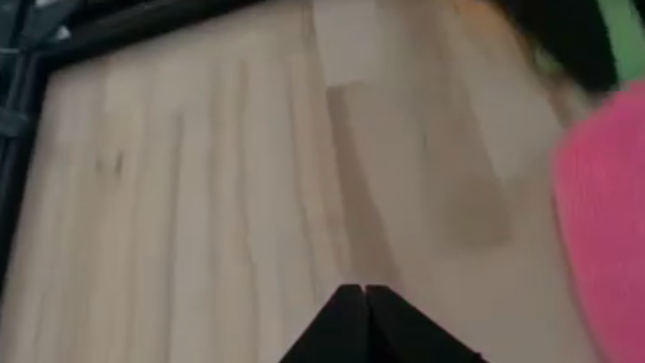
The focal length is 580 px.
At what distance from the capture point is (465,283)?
0.31 meters

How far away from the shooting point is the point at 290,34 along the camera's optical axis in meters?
0.47

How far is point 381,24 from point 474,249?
20.3 cm

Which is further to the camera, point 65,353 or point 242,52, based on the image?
point 242,52

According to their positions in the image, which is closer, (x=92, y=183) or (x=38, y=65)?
(x=92, y=183)

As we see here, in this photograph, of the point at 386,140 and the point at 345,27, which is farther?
the point at 345,27

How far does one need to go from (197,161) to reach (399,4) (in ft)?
0.64

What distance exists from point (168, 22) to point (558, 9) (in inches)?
16.27

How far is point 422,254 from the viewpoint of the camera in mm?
328

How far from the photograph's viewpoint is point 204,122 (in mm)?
438

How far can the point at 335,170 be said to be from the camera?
1.242 feet

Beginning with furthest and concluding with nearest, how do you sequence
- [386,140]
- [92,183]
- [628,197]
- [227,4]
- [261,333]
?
[227,4]
[92,183]
[386,140]
[261,333]
[628,197]

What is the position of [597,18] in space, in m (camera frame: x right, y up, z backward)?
(0.071, 0.042, -0.151)

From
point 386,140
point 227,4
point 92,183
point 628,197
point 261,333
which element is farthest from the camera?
point 227,4

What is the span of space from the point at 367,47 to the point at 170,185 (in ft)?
0.57

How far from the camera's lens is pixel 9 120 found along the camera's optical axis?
463 mm

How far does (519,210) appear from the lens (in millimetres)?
328

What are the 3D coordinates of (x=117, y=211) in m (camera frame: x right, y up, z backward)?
(-0.147, -0.022, -0.411)

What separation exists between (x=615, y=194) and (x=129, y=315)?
28.7 cm

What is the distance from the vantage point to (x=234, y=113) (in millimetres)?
435

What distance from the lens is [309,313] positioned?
327mm

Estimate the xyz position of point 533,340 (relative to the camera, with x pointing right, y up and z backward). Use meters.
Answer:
(0.106, -0.080, -0.285)
